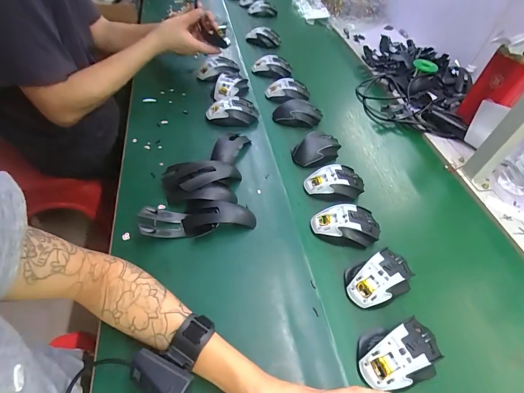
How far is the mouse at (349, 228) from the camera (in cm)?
52.0
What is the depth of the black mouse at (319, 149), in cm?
65.1
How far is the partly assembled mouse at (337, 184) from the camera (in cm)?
58.8
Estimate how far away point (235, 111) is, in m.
0.673
